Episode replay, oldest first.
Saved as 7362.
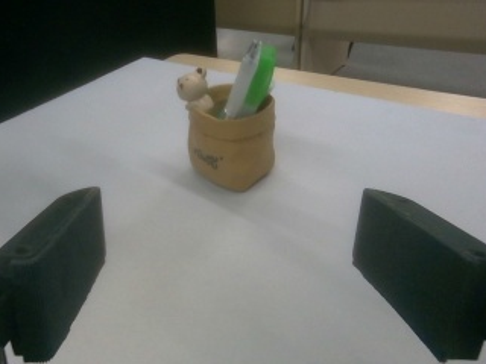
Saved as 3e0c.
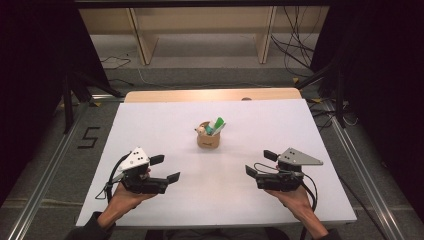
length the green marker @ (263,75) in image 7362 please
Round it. Probably 6 centimeters.
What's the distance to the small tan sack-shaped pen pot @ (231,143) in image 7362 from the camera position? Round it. Somewhere near 28 centimeters.
